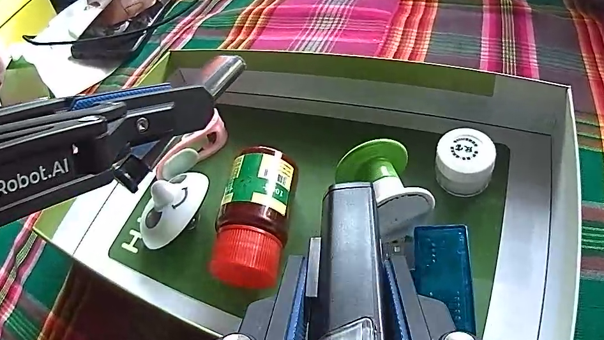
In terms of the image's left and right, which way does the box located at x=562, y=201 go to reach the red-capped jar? left
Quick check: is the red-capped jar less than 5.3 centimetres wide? yes
